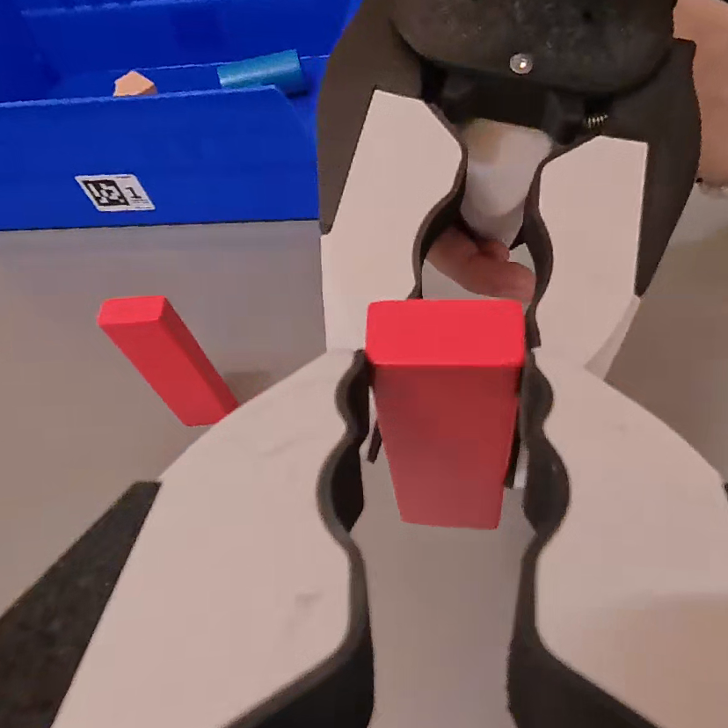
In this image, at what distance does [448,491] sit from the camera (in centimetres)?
17.7

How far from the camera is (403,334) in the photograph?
0.432 ft

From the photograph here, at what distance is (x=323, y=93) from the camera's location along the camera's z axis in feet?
0.62

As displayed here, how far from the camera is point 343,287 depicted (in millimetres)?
174

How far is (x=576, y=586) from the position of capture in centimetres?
7.4

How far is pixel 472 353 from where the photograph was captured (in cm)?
12.8

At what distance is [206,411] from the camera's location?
390 mm

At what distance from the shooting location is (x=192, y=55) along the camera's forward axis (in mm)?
618
